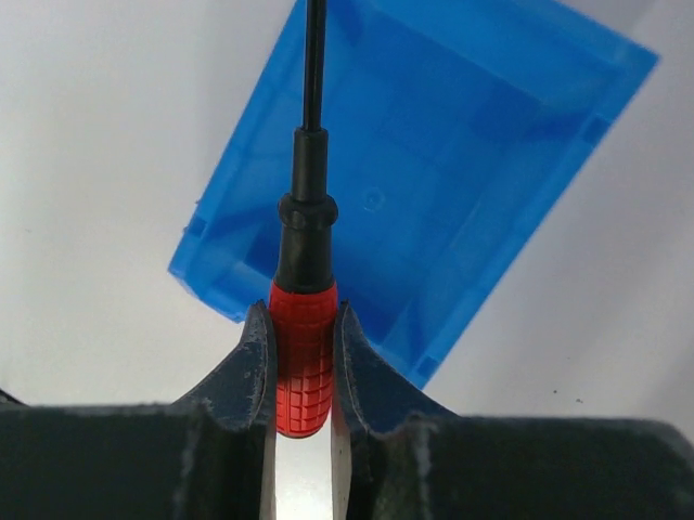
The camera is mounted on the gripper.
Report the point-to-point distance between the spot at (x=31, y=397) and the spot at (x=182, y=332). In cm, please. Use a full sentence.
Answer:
A string stretched from the spot at (x=31, y=397) to the spot at (x=182, y=332) would measure 18.0 cm.
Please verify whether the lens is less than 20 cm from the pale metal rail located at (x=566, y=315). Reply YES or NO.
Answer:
I don't see the pale metal rail anywhere in the frame.
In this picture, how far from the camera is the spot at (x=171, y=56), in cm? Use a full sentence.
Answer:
Relative to the camera, the spot at (x=171, y=56) sits at a depth of 33.8 cm.
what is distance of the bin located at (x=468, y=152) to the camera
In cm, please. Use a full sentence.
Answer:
The depth of the bin located at (x=468, y=152) is 32.0 cm.
